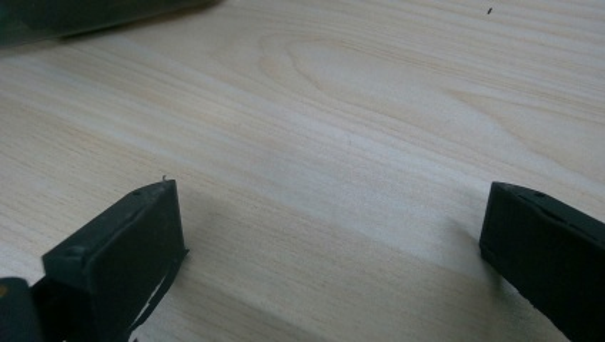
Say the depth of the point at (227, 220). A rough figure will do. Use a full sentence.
From the look of it, the point at (227, 220) is 10 centimeters from the camera.

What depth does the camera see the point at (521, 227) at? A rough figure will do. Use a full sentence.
From the look of it, the point at (521, 227) is 7 centimeters from the camera.

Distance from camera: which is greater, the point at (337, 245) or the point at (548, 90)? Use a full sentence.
Between the point at (337, 245) and the point at (548, 90), the more distant from the lens is the point at (548, 90).

